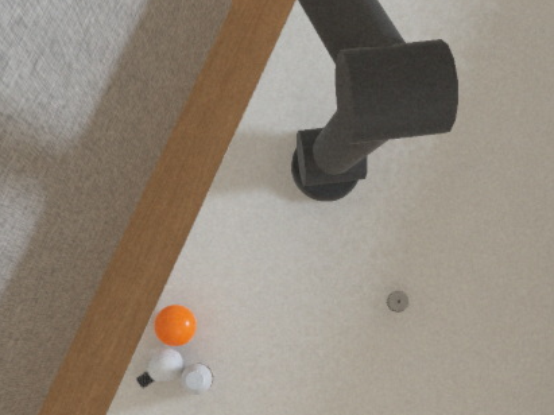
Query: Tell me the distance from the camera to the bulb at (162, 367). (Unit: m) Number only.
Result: 1.23
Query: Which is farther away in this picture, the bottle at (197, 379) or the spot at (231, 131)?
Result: spot at (231, 131)
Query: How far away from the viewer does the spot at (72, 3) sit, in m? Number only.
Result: 1.25
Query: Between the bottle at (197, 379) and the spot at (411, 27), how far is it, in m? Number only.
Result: 0.83
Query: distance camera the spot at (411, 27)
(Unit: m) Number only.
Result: 1.45
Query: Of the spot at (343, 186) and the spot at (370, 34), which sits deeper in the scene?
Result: spot at (343, 186)
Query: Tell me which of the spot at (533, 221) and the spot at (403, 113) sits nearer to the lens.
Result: spot at (403, 113)
